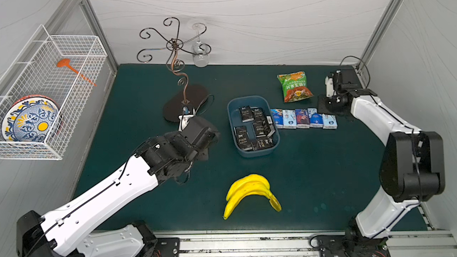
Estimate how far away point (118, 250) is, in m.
0.568
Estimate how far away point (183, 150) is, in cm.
54.8
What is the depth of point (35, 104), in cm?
62.5
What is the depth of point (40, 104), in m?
0.628
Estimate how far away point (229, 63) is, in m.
1.165
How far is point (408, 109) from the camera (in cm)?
80.5
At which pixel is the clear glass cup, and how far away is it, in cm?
(200, 59), 101.4 cm
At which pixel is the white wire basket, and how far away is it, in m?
(35, 106), 0.629 m
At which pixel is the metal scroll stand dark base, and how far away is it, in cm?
(192, 99), 108.9 cm
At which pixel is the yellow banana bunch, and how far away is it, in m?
(253, 183), 0.821 m
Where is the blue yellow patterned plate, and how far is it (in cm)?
(33, 118), 63.7 cm
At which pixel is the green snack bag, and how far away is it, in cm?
(294, 85), 110.3 cm
